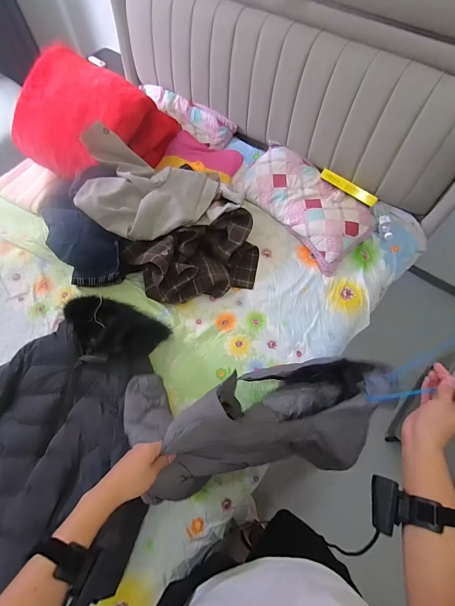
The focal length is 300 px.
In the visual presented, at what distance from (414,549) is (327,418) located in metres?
0.224

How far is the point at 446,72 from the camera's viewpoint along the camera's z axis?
106.1cm

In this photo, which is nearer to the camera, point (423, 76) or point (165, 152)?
point (423, 76)

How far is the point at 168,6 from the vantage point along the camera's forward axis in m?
1.431

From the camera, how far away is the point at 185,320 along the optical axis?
1.193 metres

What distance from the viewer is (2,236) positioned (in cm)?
138.7

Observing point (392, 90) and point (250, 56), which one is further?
point (250, 56)

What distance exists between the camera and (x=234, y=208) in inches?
50.69

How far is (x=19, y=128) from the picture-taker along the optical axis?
1415 millimetres

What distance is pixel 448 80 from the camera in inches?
42.07

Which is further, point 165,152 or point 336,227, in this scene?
point 165,152

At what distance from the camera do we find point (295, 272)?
1288 millimetres

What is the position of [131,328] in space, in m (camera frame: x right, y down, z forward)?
(-0.337, 0.091, 1.064)

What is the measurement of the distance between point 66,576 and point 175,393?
27.49 inches

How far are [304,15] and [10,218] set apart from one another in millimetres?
1497

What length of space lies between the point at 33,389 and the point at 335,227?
128.8 cm

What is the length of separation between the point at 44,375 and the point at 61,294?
36.0 cm

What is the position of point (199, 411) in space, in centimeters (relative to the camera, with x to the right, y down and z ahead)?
(-5.0, 19.6, 54.9)

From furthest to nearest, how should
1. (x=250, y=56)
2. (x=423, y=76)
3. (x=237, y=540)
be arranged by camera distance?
(x=250, y=56) → (x=237, y=540) → (x=423, y=76)

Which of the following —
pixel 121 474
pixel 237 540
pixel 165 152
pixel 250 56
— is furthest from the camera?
pixel 165 152

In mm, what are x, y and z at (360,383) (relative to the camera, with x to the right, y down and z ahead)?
(306, 185, 702)

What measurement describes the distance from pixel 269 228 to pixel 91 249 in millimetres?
771

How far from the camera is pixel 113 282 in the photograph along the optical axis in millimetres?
1242
